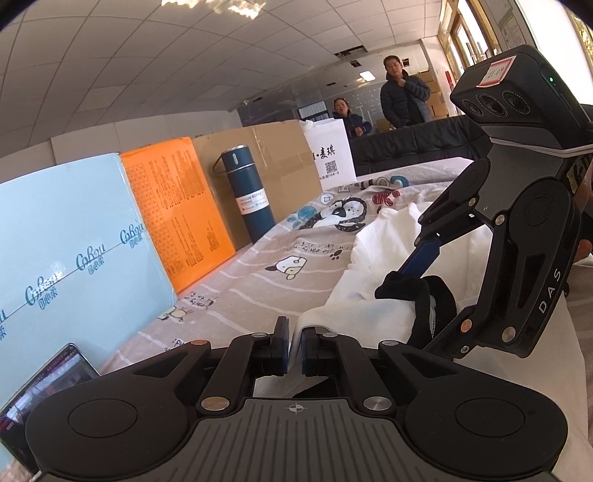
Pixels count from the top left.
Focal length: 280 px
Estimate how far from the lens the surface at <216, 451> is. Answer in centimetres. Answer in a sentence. I'd estimate 4.3 cm.
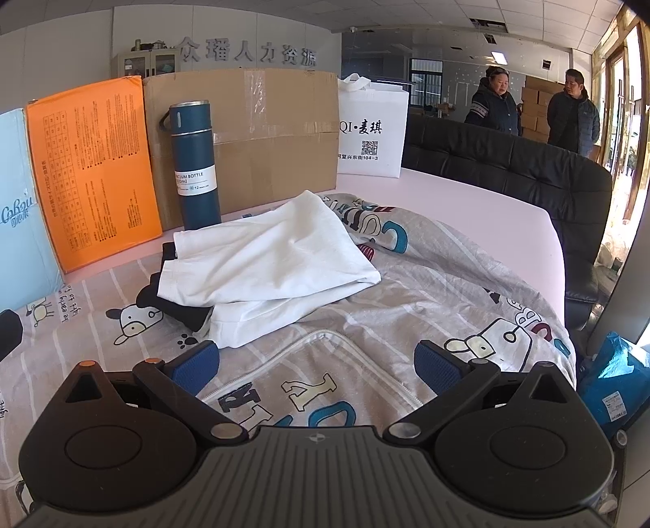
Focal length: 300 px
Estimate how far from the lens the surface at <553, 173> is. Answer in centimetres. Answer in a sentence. I'd estimate 117.8 cm.
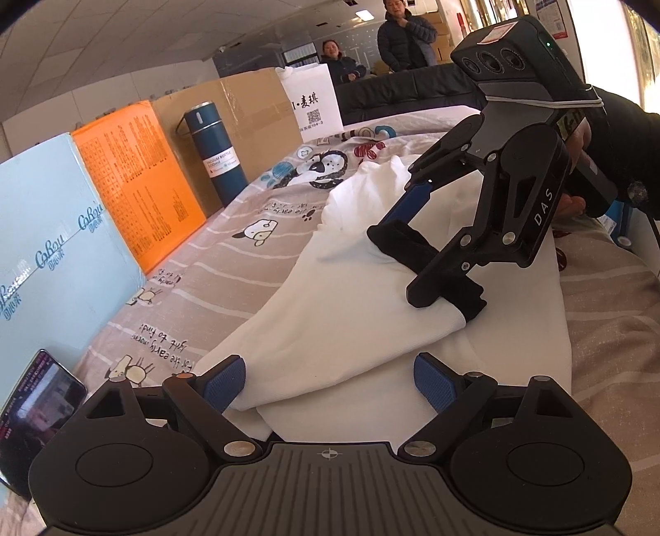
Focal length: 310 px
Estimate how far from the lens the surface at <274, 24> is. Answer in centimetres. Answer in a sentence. I'd estimate 419.7 cm.
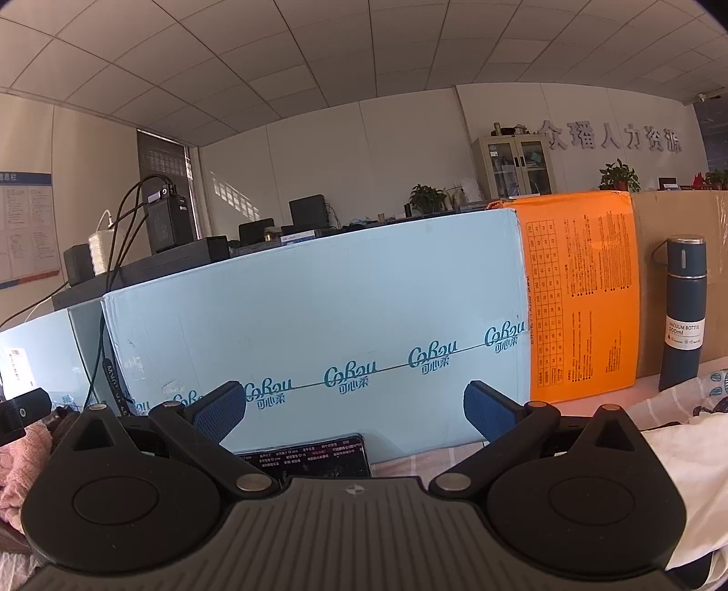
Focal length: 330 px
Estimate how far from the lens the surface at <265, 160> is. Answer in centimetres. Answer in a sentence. I'd estimate 395.3 cm.
